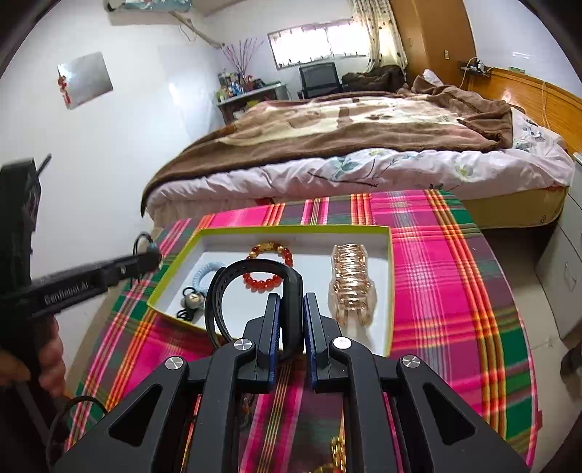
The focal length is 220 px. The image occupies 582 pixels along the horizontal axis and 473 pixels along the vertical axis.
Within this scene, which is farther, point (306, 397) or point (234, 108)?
point (234, 108)

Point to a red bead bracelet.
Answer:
[259, 284]

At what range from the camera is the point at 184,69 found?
5.020 feet

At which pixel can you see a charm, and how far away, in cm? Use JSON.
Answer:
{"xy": [191, 304], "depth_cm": 23.8}

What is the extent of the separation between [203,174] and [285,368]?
712mm

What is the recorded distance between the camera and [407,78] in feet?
5.547

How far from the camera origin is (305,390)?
163mm

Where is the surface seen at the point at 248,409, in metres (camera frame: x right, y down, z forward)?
(-0.036, 0.147, 0.158)

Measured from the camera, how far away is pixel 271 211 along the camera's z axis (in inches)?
14.92

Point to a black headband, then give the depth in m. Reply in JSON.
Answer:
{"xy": [250, 267], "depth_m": 0.136}

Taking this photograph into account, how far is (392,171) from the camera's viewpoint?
51.9 cm

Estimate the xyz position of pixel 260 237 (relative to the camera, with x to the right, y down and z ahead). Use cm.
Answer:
(-4.0, -1.0, 30.5)

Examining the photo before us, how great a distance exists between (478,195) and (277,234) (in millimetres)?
614

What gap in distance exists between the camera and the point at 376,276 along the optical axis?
23.0 cm

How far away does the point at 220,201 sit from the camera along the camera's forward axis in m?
0.709

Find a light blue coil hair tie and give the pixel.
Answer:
[201,275]

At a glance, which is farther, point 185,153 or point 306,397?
point 185,153

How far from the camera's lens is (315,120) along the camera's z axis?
37.54 inches

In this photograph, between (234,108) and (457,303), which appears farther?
(234,108)

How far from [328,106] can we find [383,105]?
0.362 metres

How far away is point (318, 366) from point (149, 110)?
196.7cm
